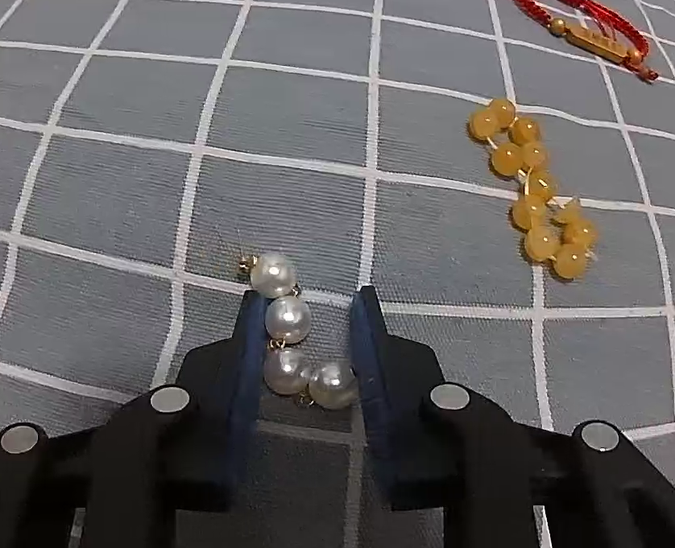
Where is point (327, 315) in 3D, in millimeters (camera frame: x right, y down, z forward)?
(-2, 10, 122)

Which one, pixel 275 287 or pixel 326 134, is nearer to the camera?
pixel 275 287

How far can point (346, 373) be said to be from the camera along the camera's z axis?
0.378ft

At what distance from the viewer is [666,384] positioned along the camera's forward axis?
0.409 feet

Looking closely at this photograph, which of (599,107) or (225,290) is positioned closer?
(225,290)

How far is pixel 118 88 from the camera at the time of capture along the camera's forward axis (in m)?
0.14

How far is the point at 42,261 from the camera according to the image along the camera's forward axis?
0.12 metres

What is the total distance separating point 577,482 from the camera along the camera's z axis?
0.07 meters

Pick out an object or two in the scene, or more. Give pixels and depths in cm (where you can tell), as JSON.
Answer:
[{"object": "yellow bead bracelet", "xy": [533, 187]}, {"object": "grey checked bedspread", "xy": [151, 26], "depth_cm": 15.3}]

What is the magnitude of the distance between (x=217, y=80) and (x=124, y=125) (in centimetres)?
3.4

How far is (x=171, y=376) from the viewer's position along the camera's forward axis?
11.2 centimetres

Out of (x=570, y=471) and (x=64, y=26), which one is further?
(x=64, y=26)

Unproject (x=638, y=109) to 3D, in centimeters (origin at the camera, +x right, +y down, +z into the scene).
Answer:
(12.5, -6.2, 16.8)

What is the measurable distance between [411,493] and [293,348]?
2.15 inches

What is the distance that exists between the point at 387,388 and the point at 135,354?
6.2 cm

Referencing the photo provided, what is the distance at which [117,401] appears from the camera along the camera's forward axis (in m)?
0.11

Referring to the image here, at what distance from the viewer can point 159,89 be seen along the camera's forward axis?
142mm

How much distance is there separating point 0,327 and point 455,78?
16.2 cm
